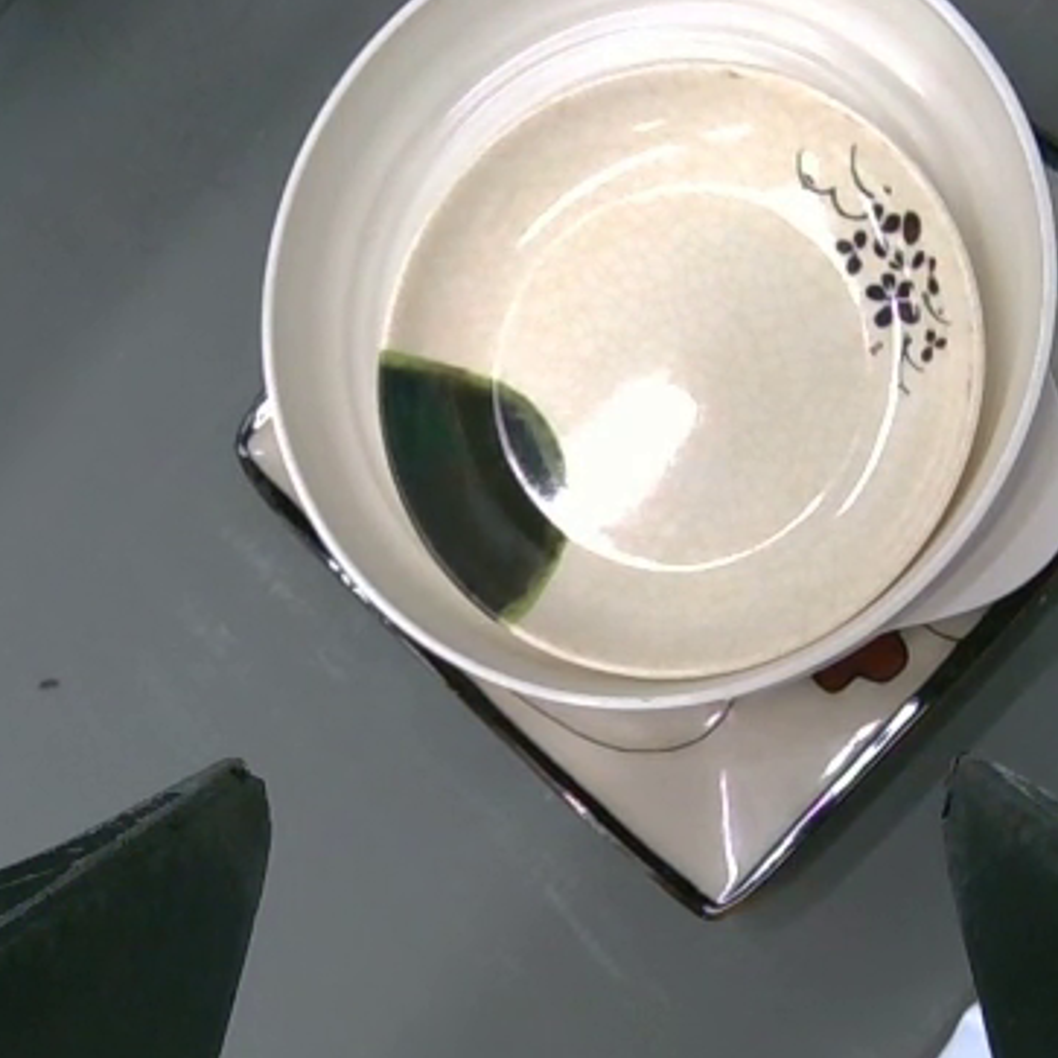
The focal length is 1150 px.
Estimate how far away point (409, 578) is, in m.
0.296
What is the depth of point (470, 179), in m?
0.292
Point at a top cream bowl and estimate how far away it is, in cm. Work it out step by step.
Location: (558, 10)
Edges: (263, 316), (1050, 316)
Size in the image = 1050 - 263 = 787 px
Actual size ≈ 19.6 cm
Distance = focal length * actual size / size in the image = 1150 * 19.6 / 787 = 28.6 cm
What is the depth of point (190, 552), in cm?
37.4
